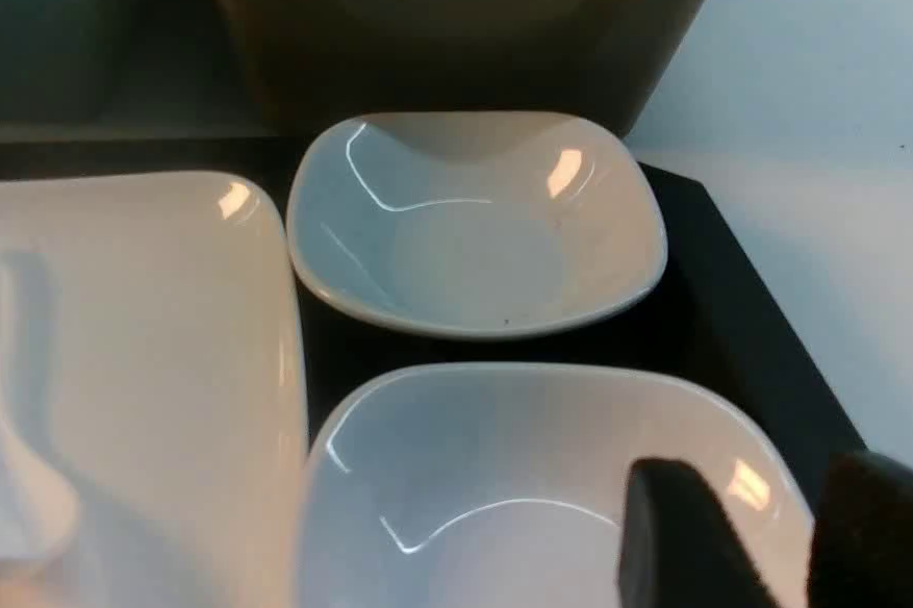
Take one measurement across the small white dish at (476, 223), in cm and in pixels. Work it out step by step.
Real size ≈ 12.8 cm
Edges: (287, 225), (663, 225)
Apparent size = 663 - 287 = 376 px
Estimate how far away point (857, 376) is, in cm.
32.1
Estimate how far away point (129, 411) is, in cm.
29.0
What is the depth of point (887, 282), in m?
0.359
